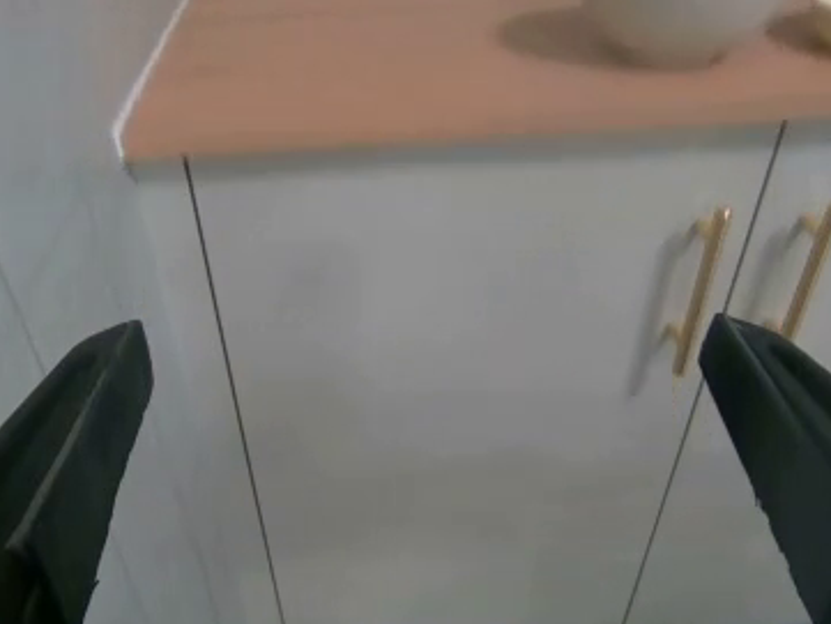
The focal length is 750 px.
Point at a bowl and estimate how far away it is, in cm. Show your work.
Position in the image: (677, 8)
Opposite edges: (585, 10), (774, 10)
Apparent size = 774 - 585 = 189 px
Real size ≈ 11.5 cm
Distance = focal length * real size / apparent size = 750 * 11.5 / 189 = 45.6 cm
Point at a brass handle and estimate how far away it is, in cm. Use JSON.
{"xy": [712, 226], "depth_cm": 51.9}
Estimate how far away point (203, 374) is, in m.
0.58
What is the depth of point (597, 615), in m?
0.88
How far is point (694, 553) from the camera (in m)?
0.81
